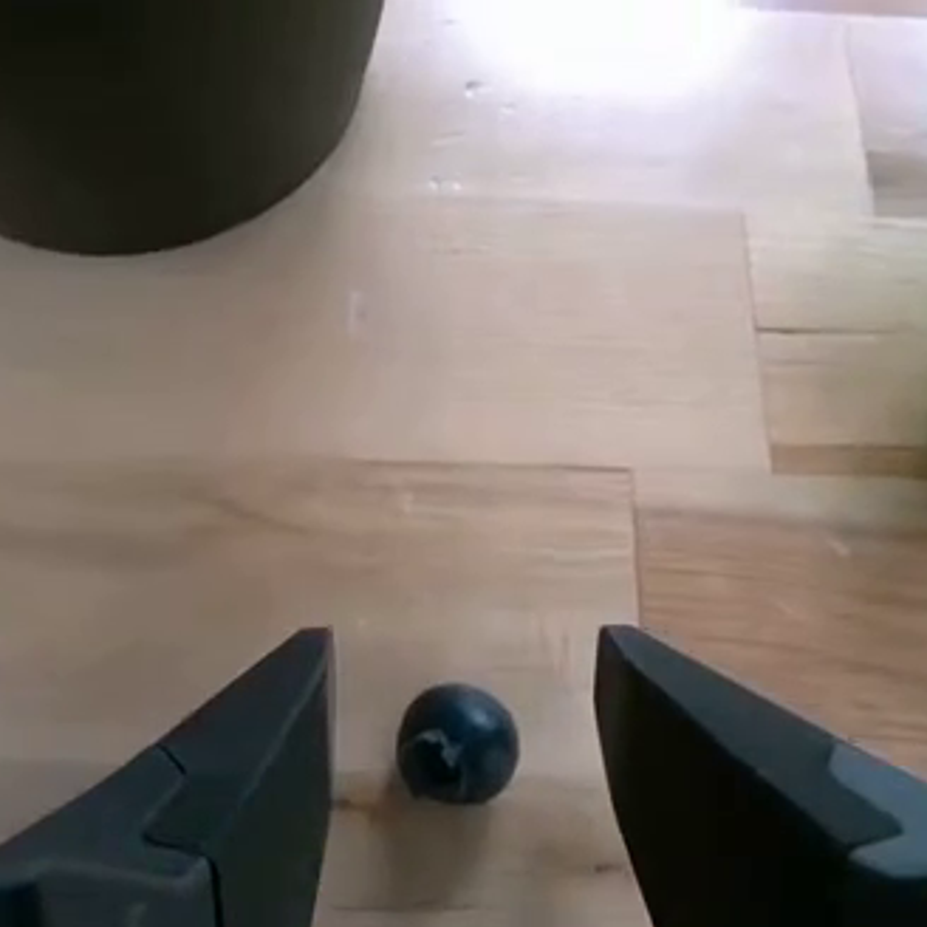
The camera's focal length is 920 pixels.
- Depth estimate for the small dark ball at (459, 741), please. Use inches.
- 4 inches.
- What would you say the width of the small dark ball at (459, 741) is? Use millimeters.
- 15 millimeters.
